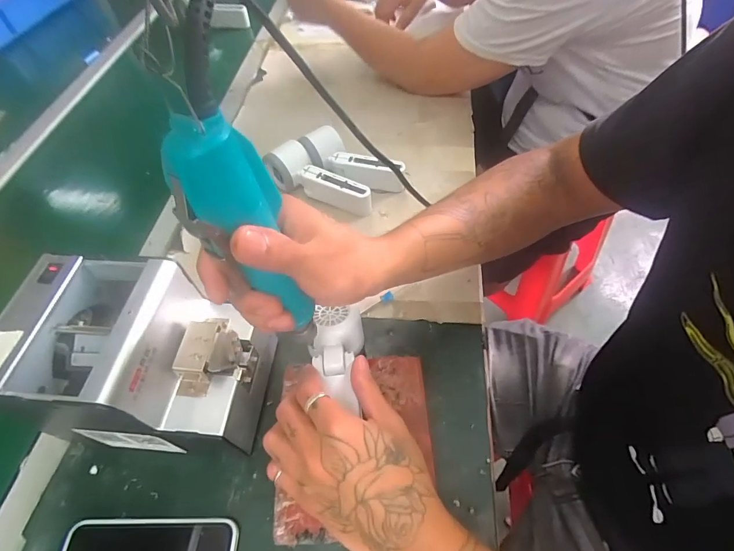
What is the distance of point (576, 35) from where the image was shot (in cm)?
55.3

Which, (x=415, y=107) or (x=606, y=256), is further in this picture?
(x=606, y=256)

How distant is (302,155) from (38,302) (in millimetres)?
357

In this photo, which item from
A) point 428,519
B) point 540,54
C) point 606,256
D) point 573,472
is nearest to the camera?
point 428,519

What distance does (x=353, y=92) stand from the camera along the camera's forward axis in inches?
26.34

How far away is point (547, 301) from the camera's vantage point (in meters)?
1.118

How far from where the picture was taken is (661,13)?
0.548m

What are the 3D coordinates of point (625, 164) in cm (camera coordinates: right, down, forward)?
(21.3, -9.1, 32.8)

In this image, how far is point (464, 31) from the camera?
57.3cm

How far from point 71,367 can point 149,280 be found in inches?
3.49

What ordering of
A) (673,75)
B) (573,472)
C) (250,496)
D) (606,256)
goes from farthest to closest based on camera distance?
(606,256) > (573,472) > (250,496) > (673,75)

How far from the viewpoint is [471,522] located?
33.3cm

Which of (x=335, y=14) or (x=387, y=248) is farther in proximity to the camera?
(x=335, y=14)

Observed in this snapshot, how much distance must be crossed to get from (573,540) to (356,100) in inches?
26.64

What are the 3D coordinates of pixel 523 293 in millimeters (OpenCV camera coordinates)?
(441, 50, 1118)

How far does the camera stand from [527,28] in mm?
546

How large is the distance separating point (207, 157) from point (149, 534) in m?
0.335

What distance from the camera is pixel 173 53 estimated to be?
16.4 cm

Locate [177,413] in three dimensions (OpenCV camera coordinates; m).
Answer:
(-0.154, 0.112, 0.323)

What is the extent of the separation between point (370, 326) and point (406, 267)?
0.148 metres

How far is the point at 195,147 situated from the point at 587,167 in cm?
31.9

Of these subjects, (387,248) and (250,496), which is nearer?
(387,248)

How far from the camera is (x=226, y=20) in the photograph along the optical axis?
2.919ft
